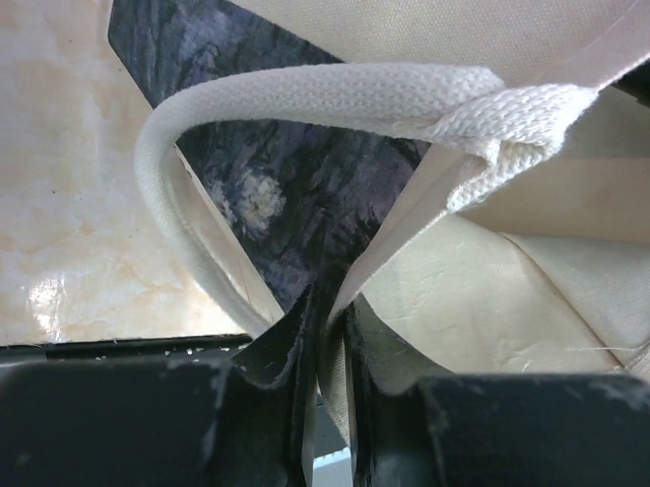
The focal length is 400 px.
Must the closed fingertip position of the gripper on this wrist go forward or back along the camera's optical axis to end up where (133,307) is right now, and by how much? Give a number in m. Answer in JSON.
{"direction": "forward", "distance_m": 0.100}

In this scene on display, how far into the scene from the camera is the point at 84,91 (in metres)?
0.212

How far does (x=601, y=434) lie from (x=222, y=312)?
0.904ft

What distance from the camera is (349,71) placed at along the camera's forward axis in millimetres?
81

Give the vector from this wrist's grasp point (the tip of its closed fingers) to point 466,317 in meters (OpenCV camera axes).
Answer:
(0.073, 0.020, 0.064)

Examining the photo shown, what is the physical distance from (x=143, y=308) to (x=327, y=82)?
0.221 metres

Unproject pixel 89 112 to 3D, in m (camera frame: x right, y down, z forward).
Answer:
(-0.132, -0.073, 0.216)

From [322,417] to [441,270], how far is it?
0.209 meters

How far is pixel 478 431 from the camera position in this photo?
0.100 feet

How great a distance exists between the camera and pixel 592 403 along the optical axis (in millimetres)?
32

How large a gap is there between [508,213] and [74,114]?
10.07 inches

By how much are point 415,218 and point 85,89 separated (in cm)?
20.7

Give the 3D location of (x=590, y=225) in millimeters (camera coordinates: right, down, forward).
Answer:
(155, -11, 233)

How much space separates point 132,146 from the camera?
9.10 inches

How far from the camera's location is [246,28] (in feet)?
0.422

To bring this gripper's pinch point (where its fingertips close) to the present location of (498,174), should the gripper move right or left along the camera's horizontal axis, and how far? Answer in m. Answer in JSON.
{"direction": "right", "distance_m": 0.035}

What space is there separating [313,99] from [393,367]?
5.8cm

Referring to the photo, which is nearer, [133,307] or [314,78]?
[314,78]

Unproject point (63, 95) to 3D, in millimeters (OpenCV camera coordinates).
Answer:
(-141, -79, 207)

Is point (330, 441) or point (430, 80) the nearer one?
point (430, 80)

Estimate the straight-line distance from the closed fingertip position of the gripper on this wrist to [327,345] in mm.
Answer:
30

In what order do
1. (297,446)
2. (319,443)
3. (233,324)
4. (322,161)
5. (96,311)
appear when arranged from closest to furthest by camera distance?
1. (297,446)
2. (322,161)
3. (96,311)
4. (233,324)
5. (319,443)

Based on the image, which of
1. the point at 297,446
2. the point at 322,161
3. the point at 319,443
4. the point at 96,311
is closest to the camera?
the point at 297,446

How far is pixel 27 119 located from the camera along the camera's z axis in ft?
0.659

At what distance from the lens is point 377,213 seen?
11.4 cm

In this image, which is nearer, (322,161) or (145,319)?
(322,161)

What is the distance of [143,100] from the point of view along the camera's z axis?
0.230 meters
